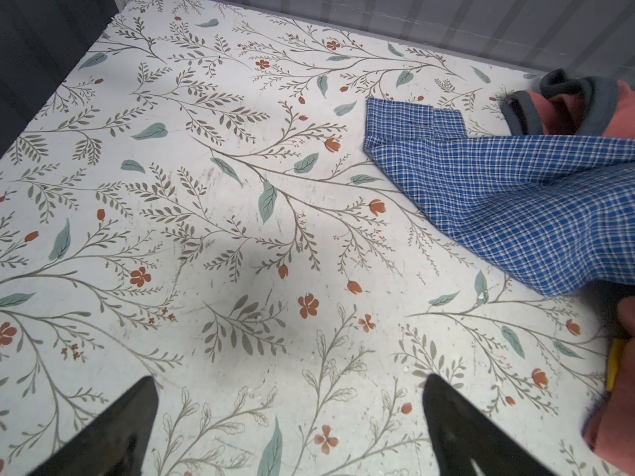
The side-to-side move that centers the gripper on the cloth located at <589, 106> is 0.273 m right.
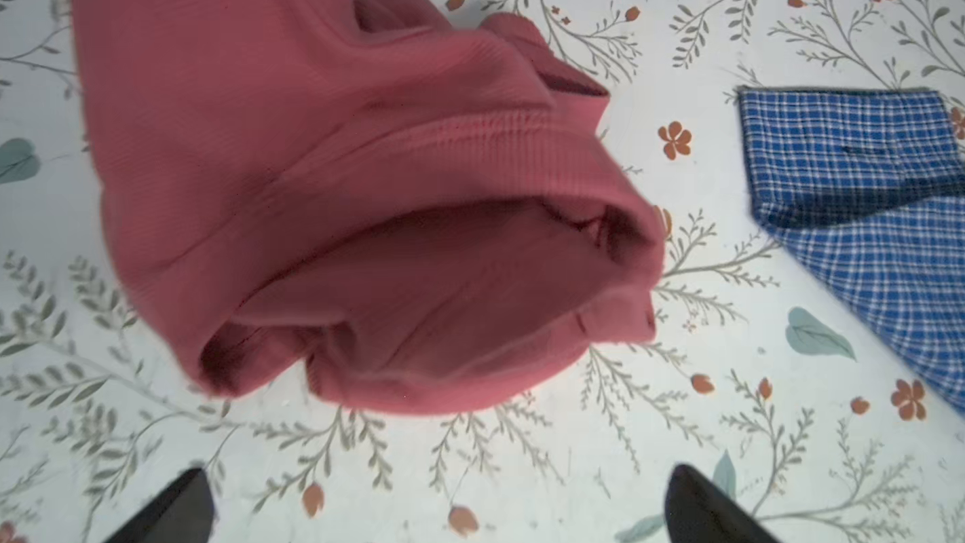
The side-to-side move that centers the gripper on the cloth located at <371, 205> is 0.016 m left.
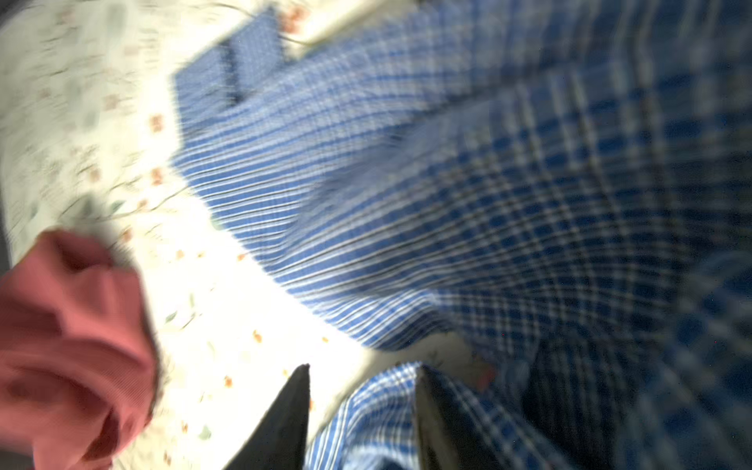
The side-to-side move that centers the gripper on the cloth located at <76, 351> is 0.230 m left.
